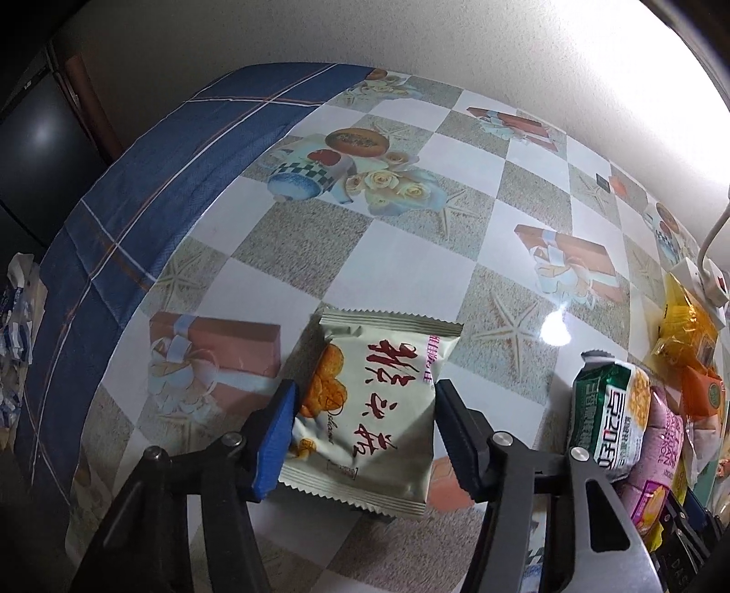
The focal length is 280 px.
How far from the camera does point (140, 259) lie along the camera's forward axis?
0.514ft

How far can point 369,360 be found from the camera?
11.1cm

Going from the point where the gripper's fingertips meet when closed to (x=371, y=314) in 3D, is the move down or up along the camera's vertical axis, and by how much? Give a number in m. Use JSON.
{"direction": "up", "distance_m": 0.034}

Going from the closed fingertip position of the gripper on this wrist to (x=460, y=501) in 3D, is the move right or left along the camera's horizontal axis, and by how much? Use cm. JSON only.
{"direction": "right", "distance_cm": 4.5}

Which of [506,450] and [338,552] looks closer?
[506,450]

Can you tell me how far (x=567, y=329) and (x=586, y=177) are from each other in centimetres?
18.7

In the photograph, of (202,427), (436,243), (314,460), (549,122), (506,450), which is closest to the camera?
(506,450)

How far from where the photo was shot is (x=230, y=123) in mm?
219

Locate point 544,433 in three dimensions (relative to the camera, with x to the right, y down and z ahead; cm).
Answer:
(9.3, 6.2, 11.3)

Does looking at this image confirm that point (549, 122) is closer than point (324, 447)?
No

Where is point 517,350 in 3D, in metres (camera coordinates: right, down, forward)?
(0.080, 0.019, 0.130)

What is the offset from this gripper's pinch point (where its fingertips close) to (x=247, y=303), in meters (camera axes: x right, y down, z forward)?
(-0.063, -0.040, 0.011)

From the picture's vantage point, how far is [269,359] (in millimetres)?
131

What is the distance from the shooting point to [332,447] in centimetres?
9.5

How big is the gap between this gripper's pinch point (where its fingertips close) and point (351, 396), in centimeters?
2.8

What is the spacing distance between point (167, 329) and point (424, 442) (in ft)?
0.494

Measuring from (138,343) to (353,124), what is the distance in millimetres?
237

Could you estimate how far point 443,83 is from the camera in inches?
9.63

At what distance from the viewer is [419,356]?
11.3 cm

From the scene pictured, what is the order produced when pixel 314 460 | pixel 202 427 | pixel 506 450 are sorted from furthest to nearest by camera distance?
pixel 202 427, pixel 314 460, pixel 506 450

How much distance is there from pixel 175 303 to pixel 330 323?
0.333ft

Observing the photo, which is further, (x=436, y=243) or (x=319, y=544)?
(x=436, y=243)

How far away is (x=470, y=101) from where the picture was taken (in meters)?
0.227

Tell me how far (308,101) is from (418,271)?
0.233 meters

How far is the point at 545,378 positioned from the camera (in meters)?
0.124

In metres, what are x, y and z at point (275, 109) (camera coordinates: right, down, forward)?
(-0.092, -0.213, 0.224)

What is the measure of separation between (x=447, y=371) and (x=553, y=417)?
67 millimetres
